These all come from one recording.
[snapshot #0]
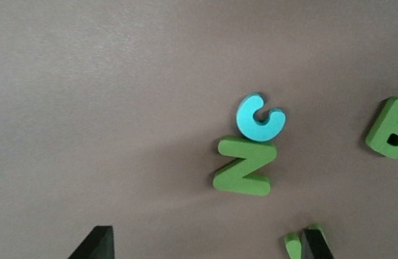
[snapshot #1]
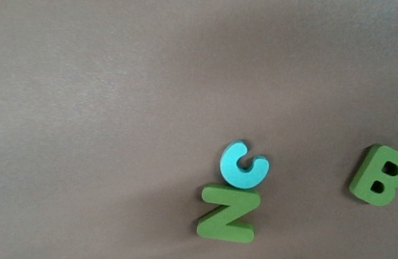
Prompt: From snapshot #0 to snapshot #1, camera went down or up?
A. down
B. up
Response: B.

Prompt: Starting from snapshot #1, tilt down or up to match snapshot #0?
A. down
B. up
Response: A.

